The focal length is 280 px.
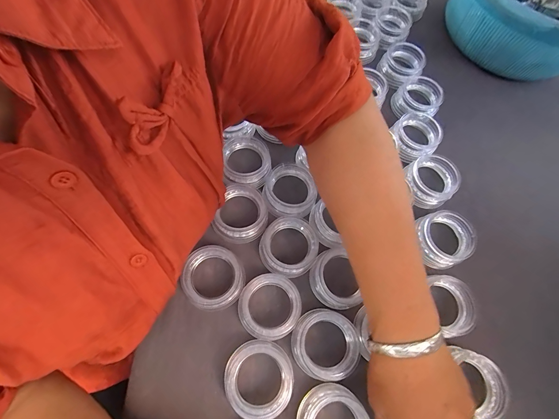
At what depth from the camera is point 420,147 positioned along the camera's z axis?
0.383 metres

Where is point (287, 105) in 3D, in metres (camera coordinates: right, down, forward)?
(0.006, -0.084, 0.227)

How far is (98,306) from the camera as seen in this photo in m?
0.212

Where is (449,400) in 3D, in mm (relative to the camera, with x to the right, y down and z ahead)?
(127, 143, 212)

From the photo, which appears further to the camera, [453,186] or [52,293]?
[453,186]

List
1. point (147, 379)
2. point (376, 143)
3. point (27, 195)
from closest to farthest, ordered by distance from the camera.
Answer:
1. point (27, 195)
2. point (376, 143)
3. point (147, 379)

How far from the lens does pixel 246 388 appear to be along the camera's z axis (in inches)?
11.24

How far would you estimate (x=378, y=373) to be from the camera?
223mm

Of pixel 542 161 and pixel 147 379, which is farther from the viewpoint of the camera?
pixel 542 161

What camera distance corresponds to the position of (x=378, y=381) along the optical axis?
22.4 centimetres

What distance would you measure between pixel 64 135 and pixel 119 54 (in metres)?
0.057

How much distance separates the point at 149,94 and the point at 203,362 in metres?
0.250

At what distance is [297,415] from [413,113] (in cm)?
40.3

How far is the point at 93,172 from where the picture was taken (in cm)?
18.5

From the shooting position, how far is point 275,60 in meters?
0.205

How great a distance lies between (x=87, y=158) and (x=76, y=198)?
2.7 centimetres

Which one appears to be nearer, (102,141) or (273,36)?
(102,141)

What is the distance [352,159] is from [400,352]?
15.4 centimetres

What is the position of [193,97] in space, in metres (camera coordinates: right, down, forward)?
(-0.063, -0.083, 0.209)

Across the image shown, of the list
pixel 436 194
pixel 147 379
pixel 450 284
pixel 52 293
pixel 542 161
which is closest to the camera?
pixel 52 293

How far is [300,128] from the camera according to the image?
0.794 feet

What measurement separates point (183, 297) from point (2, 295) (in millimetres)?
163

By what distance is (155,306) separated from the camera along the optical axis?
0.250 meters
